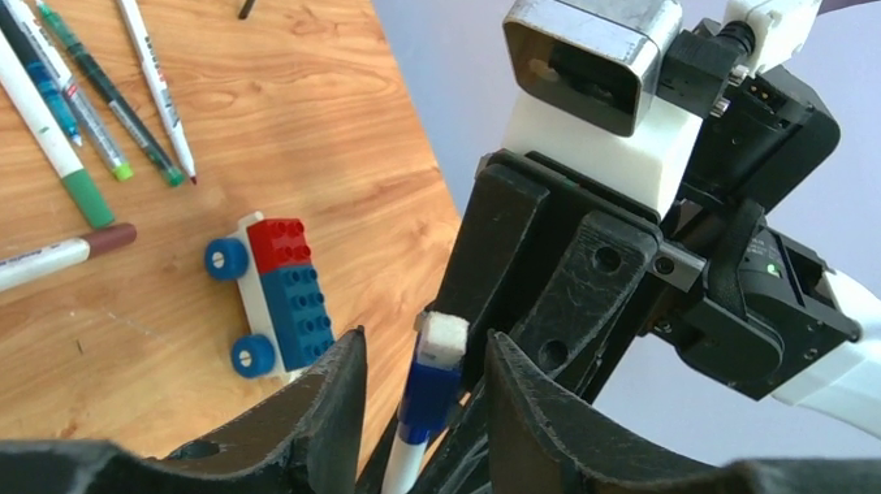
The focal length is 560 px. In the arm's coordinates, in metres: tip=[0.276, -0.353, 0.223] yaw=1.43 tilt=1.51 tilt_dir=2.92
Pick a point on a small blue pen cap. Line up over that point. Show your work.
Small blue pen cap: at (431, 393)
Where the gripper would land: (426, 343)
Error right in the picture ~ 0.002 m
Error up in the picture ~ -0.013 m
Picture right, in the arm's axes = (cos(yaw), sin(yaw)) = (cos(1.43), sin(1.43)) = (0.140, 0.990)
Picture up, in the arm's axes = (-sin(yaw), cos(yaw)) = (-0.990, 0.140)
Move = error right * picture right + error up * picture up = 0.002 * (0.140, 0.990) + (-0.013) * (-0.990, 0.140) = (0.013, 0.000) m
Goal = tip + move = (0.276, -0.353) + (0.013, 0.000) = (0.289, -0.353) m
Length of the move = sqrt(0.013**2 + 0.000**2) = 0.013 m
Lined up before moving (within 0.02 m)? 0.013 < 0.02, so yes
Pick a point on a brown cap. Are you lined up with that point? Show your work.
Brown cap: at (112, 237)
Where the gripper would land: (426, 343)
Error right in the picture ~ -0.013 m
Error up in the picture ~ 0.113 m
Picture right, in the arm's axes = (cos(yaw), sin(yaw)) = (cos(1.43), sin(1.43)) = (0.140, 0.990)
Picture up, in the arm's axes = (-sin(yaw), cos(yaw)) = (-0.990, 0.140)
Move = error right * picture right + error up * picture up = -0.013 * (0.140, 0.990) + 0.113 * (-0.990, 0.140) = (-0.114, 0.003) m
Goal = tip + move = (0.276, -0.353) + (-0.114, 0.003) = (0.162, -0.350) m
Length of the move = sqrt((-0.114)**2 + 0.003**2) = 0.114 m
Lined up (within 0.02 m)? 0.114 >= 0.02, so no
